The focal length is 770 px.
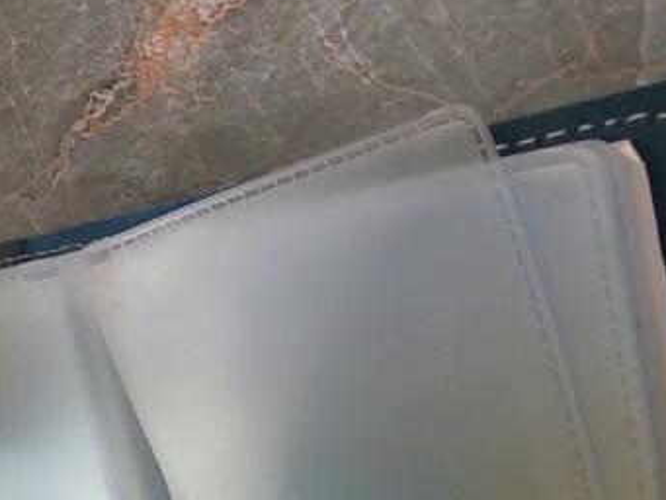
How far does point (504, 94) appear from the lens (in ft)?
0.274

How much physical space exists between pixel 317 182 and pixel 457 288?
0.069ft

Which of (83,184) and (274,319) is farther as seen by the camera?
(83,184)

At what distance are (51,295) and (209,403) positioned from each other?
3.0 centimetres

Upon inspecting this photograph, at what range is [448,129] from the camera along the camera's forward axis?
84 millimetres

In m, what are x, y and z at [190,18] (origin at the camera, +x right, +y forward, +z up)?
(-0.019, 0.103, 0.030)

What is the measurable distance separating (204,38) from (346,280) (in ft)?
0.127

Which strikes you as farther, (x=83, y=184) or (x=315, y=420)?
(x=83, y=184)

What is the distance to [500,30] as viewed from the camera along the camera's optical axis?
3.26 inches

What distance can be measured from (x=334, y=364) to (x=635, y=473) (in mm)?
36

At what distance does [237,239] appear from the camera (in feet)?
0.315

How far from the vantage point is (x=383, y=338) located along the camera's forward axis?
0.088 m

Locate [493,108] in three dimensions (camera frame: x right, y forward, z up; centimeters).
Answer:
(1.7, 8.4, 1.5)

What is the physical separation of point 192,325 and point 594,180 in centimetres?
5.4

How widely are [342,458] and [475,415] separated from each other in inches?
0.73

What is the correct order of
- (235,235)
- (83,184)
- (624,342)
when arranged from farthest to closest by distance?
(83,184) > (235,235) > (624,342)

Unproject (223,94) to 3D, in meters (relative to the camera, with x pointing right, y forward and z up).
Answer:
(-0.014, 0.102, 0.020)

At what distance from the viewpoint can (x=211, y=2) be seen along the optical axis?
101mm

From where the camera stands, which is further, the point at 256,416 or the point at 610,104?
the point at 256,416

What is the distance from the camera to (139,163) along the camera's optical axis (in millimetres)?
111

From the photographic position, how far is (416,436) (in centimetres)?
8.8

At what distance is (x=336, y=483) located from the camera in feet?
0.307

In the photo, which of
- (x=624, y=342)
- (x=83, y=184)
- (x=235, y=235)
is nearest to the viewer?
(x=624, y=342)
